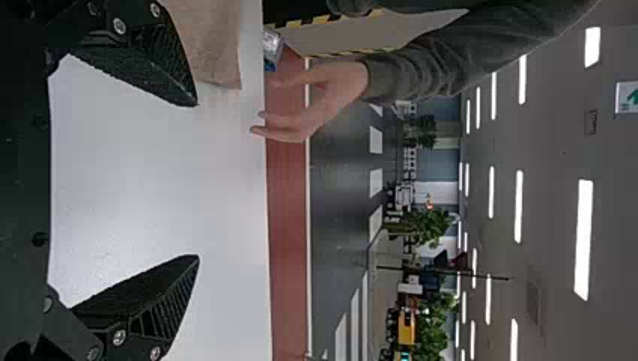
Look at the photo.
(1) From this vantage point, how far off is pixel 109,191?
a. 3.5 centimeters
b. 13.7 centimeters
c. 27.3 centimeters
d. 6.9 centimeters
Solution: c.
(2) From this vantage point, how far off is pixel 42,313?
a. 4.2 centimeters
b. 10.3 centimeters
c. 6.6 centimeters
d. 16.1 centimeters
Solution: b.
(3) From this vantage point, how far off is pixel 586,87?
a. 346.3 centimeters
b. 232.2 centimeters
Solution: a.
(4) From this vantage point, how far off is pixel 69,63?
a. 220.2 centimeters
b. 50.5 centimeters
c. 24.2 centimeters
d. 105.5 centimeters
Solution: c.
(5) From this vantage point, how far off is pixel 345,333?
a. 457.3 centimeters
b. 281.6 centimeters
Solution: a.
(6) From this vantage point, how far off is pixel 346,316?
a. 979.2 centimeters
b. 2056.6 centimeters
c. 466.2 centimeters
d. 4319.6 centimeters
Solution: c.
